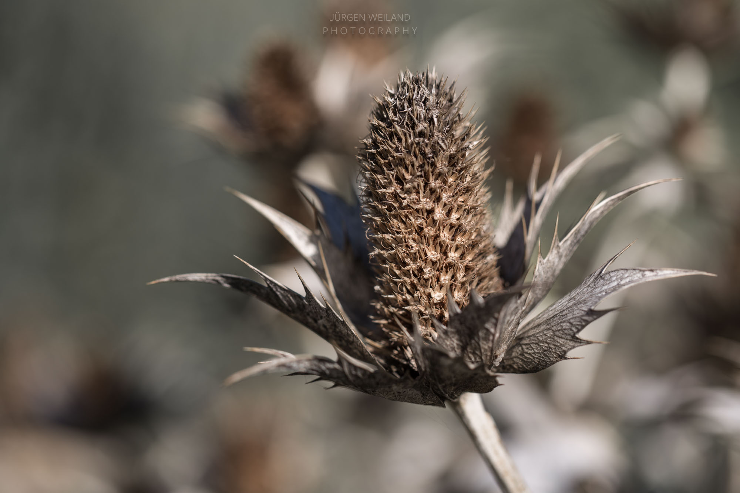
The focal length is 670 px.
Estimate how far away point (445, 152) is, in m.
0.100
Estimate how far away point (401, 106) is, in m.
0.100
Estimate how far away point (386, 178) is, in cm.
10.4
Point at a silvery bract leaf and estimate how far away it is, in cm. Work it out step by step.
Pixel: (290, 309)
Edge pixels: (157, 280), (374, 360)
Apparent span = √((374 − 157)² + (360 − 280)²) = 231 px
Real span ≈ 3.4 cm
Distance from the camera = focal length × real span / apparent span = 670 × 3.4 / 231 = 9.9 cm
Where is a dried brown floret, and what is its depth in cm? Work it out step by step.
Pixel: (426, 203)
Edge pixels: (421, 73), (430, 337)
Apparent span = √((430 − 421)² + (337 − 73)²) = 264 px
Real span ≈ 4.1 cm
Distance from the camera = focal length × real span / apparent span = 670 × 4.1 / 264 = 10.4 cm
